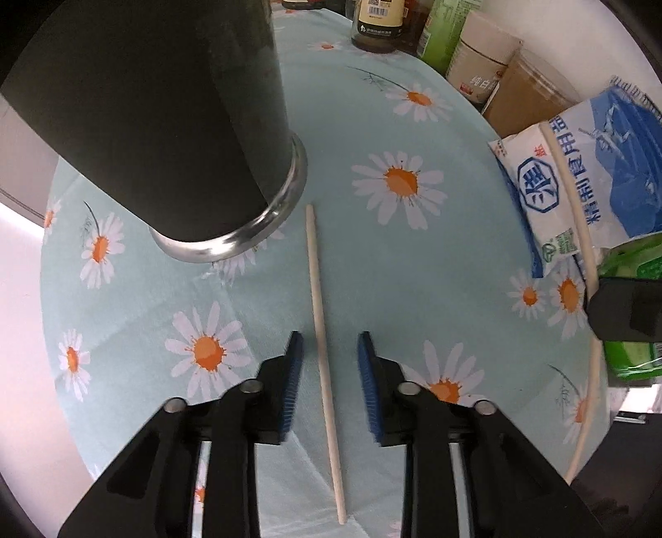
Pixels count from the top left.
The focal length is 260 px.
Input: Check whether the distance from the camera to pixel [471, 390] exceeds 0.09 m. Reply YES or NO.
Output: YES
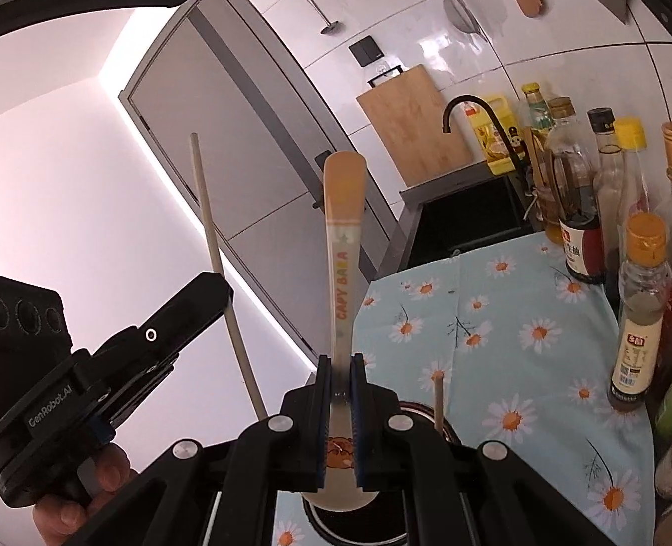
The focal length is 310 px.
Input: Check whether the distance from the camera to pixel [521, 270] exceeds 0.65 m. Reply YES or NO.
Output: NO
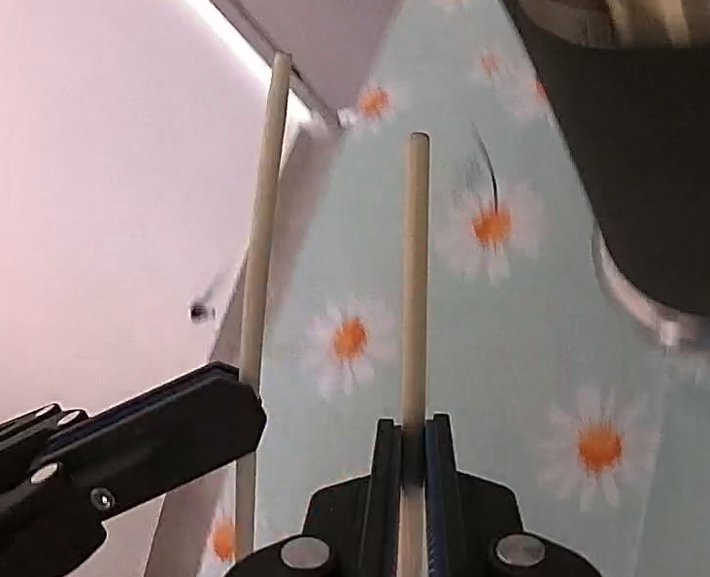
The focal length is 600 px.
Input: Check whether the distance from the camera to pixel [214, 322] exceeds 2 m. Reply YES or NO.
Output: NO
